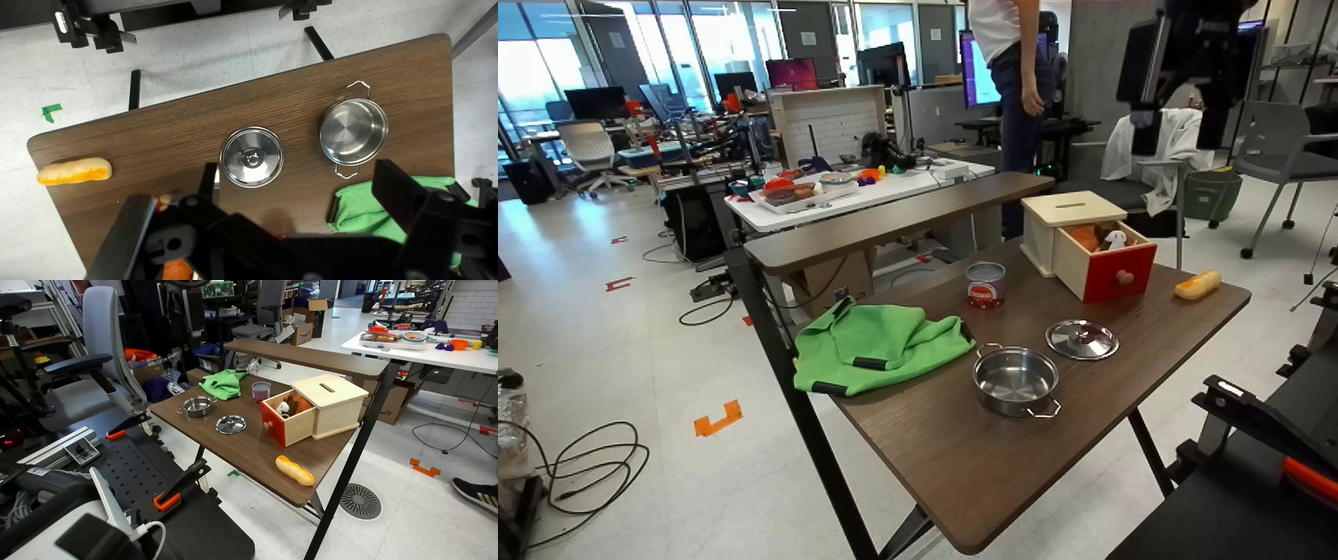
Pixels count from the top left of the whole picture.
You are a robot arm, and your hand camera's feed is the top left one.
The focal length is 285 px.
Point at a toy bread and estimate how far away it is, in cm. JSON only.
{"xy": [74, 171], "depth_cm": 41.4}
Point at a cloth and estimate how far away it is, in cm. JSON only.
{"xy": [360, 206], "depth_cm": 47.9}
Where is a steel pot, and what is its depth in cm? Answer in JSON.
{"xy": [354, 132], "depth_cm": 44.6}
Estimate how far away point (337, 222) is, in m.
0.479
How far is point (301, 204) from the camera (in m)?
0.475
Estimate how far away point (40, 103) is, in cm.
108.8
